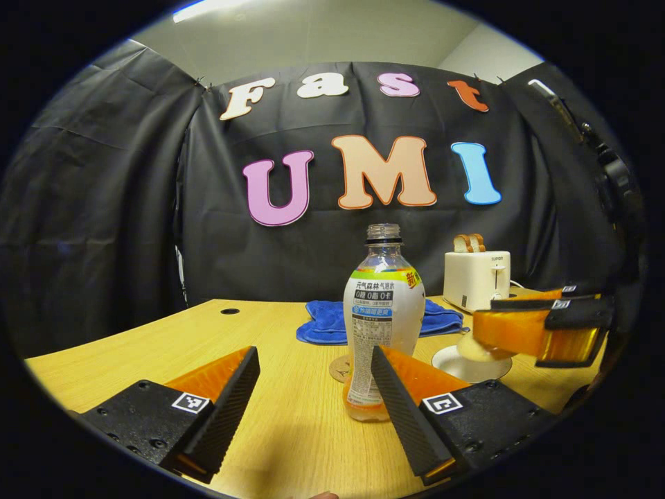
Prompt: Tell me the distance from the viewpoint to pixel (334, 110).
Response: 28.4 inches.

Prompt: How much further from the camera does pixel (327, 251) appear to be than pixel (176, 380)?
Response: 25.3 inches.

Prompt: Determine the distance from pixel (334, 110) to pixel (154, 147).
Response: 28.0 inches.

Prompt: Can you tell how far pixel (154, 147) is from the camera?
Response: 20.5 inches.

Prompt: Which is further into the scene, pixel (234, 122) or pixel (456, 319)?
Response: Pixel (234, 122).

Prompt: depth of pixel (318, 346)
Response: 12.9 inches.

